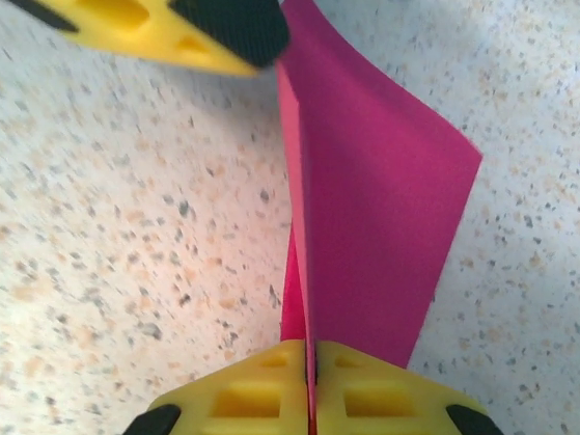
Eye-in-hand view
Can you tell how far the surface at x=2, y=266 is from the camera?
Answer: about 11.8cm
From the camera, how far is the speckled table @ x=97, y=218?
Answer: about 12.7cm
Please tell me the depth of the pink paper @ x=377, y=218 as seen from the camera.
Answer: about 13.9cm
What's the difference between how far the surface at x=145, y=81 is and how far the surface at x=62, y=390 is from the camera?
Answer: about 4.4cm
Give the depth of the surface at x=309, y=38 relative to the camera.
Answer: about 16.9cm
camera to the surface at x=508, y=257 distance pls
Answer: about 14.0cm
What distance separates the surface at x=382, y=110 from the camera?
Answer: about 15.9cm
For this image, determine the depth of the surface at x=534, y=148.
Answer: about 16.3cm
